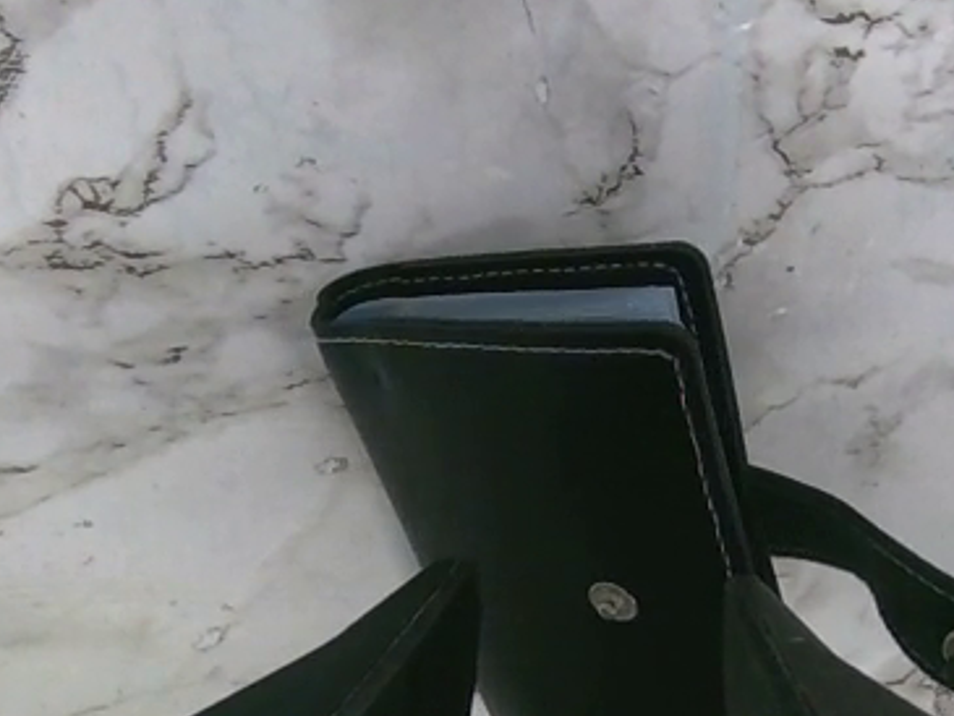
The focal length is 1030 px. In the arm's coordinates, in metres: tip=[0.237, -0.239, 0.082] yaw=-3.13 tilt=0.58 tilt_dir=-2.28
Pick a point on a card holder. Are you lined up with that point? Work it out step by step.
Card holder: pixel (542, 403)
Spot straight below the gripper: (533, 519)
Gap right in the picture ~ 0.001 m
Gap up in the picture ~ 0.023 m
Picture right, in the arm's axes = (cos(yaw), sin(yaw)) = (cos(-3.13), sin(-3.13)) = (-1.000, -0.012)
Picture up, in the arm's axes = (-sin(yaw), cos(yaw)) = (0.012, -1.000)
Move = gap right * picture right + gap up * picture up = 0.001 * (-1.000, -0.012) + 0.023 * (0.012, -1.000) = (-0.001, -0.023) m
Target = tip + move = (0.237, -0.239) + (-0.001, -0.023) = (0.236, -0.262) m
Length of the move = sqrt((-0.001)**2 + (-0.023)**2) = 0.023 m
Lined up (within 0.02 m)? 0.023 >= 0.02, so no
